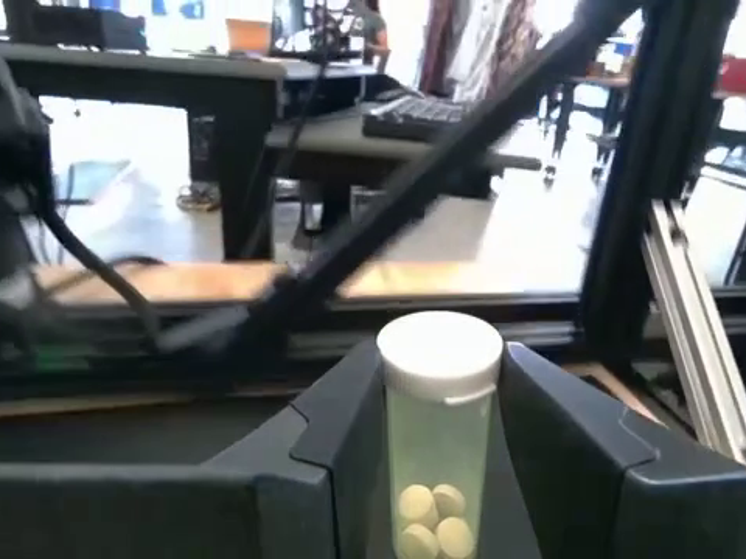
<question>the cap near (440, 347), width
Reply in plain English.</question>
<answer>Roughly 0.025 metres.</answer>
<question>Can you tell how far the cap near (440, 347) is from the camera? Reply in plain English.</question>
<answer>Roughly 0.103 metres.</answer>
